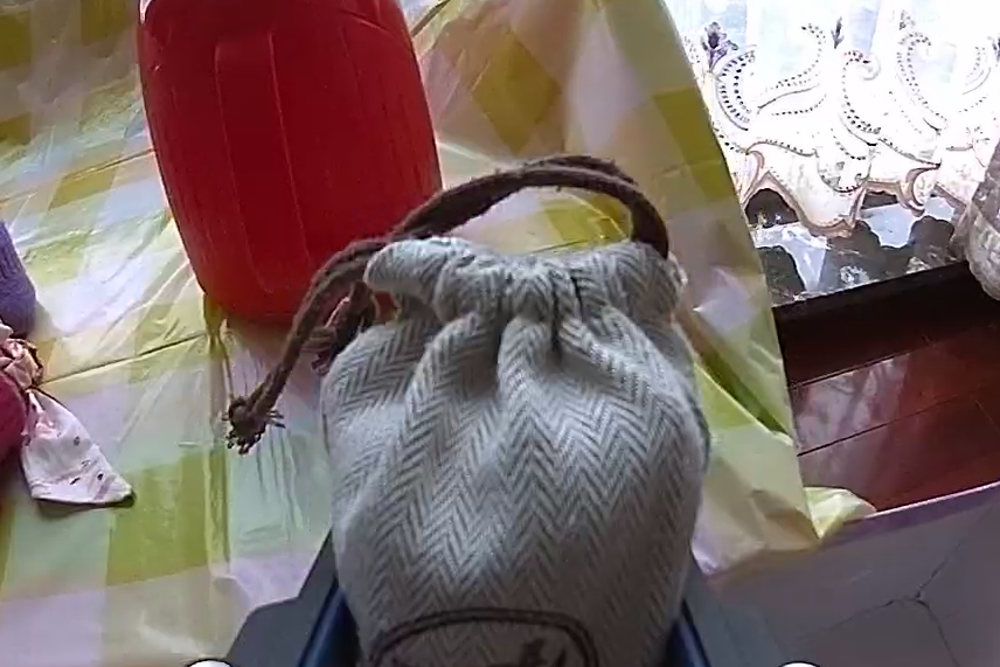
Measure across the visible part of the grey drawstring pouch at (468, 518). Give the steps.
Actual span: about 5.0 cm
Opposite edges: (332, 520), (698, 515)
Span in pixels = sqrt((698 - 332)^2 + (520 - 515)^2) = 366 px
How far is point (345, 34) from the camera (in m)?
0.26
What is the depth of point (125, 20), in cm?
55.1
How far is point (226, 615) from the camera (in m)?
0.23
